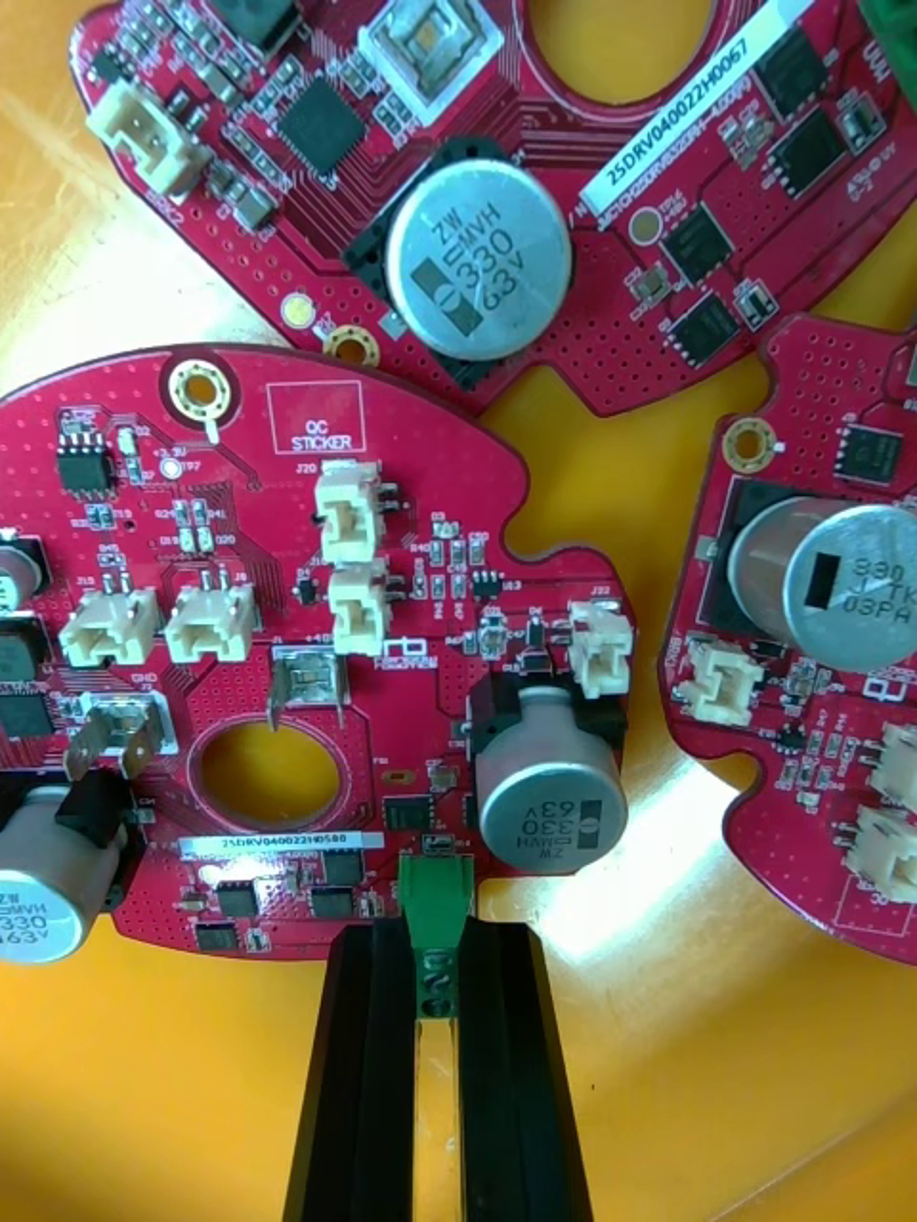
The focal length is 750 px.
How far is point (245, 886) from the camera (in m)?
0.103
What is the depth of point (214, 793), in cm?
9.9
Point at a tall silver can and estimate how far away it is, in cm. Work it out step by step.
Location: (553, 802)
Opposite edges: (521, 689), (568, 876)
Size in pixels = sqrt((568 - 521)^2 + (876 - 689)^2) = 193 px
Physical size: about 2.1 cm
Distance = focal length * physical size / size in pixels = 750 * 2.1 / 193 = 8.2 cm
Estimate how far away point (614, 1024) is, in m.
0.123
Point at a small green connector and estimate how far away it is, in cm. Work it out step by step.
Location: (434, 888)
Opposite edges: (436, 856), (436, 1018)
Size in pixels = 1018 - 856 = 162 px
Physical size: about 2.0 cm
Distance = focal length * physical size / size in pixels = 750 * 2.0 / 162 = 9.3 cm
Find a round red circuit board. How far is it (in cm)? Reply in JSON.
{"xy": [287, 629], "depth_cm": 8.7}
